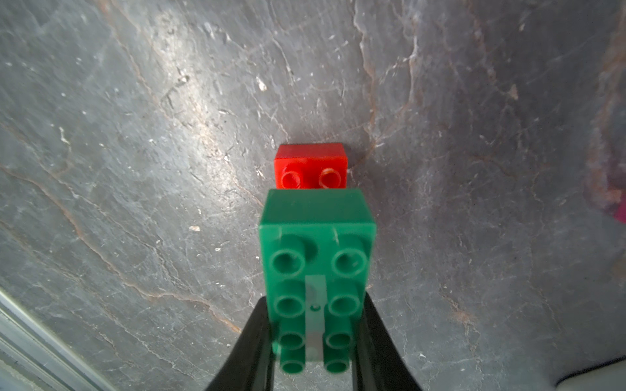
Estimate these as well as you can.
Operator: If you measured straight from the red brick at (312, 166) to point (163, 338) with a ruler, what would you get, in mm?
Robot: approximately 190 mm
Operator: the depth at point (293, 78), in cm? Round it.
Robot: approximately 10 cm
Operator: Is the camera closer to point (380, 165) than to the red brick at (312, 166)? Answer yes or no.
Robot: no
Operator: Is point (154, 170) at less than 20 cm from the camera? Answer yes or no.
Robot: yes
